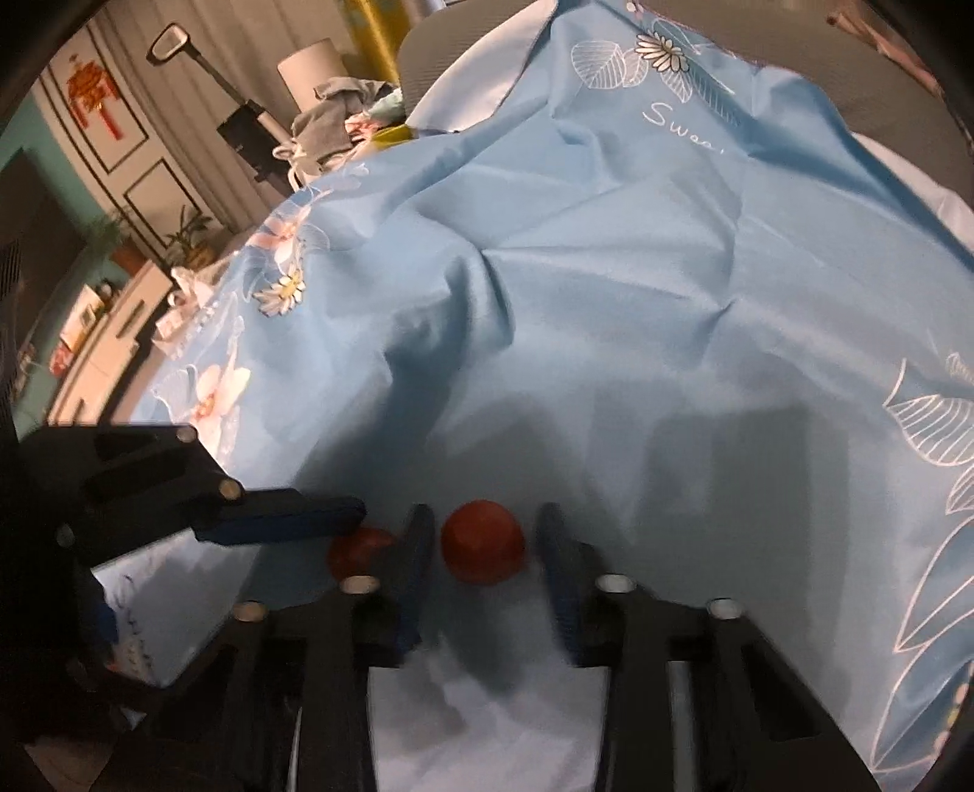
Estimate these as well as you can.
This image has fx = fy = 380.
- the shiny red tomato at (481, 540) breadth: 2.6 cm
